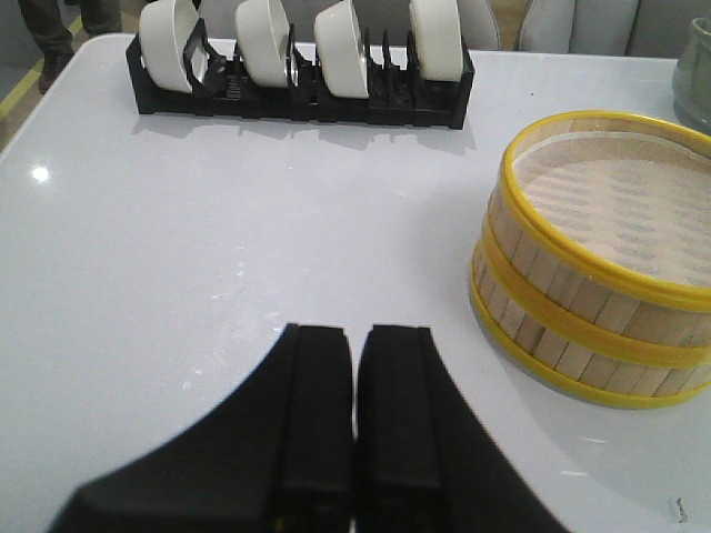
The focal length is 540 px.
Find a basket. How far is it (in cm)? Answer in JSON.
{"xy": [591, 260], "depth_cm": 34.2}
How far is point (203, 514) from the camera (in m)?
0.061
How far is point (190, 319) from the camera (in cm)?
45.3
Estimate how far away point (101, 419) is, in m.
0.386
